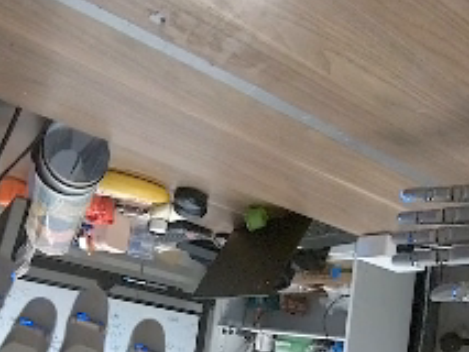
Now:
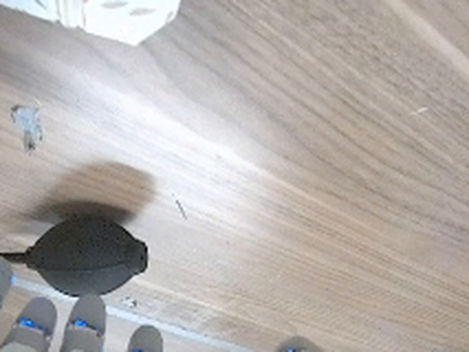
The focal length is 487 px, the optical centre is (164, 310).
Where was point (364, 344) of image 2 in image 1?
[396, 88]
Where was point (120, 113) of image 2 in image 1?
out of view
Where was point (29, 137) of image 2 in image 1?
out of view
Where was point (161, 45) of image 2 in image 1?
out of view
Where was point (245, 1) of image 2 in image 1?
out of view
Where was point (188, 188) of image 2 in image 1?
out of view
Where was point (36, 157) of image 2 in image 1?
out of view
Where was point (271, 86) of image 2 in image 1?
out of view
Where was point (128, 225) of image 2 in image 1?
out of view
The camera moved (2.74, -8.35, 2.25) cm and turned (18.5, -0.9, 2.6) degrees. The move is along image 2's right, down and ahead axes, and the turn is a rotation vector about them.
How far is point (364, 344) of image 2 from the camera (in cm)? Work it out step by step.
Same point in image 1: (396, 88)
Lens distortion: small, but non-square pixels can throw off triangulation
Depth by eye ≈ 50.6 cm
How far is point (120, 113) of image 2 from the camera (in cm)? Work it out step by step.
Same point in image 1: out of view, so can't triangulate
Depth by eye ≈ 25.4 cm
